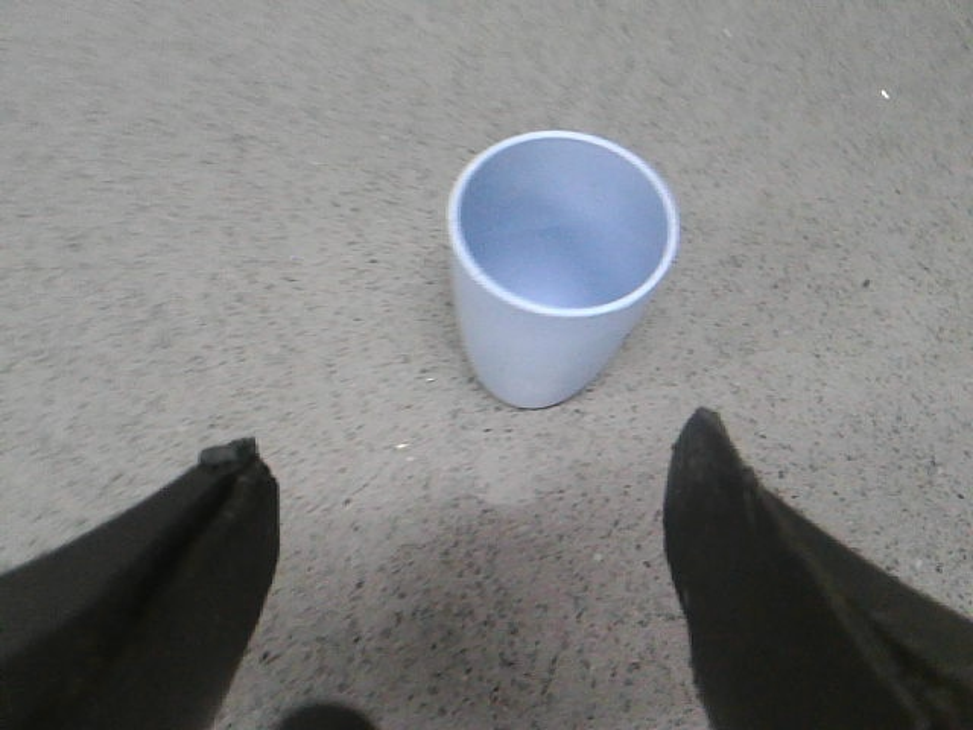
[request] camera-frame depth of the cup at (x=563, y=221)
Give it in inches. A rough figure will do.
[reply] 12 inches
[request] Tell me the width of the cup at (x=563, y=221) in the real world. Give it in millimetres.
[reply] 74 millimetres
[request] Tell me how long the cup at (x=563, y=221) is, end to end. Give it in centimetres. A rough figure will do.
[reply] 11 centimetres
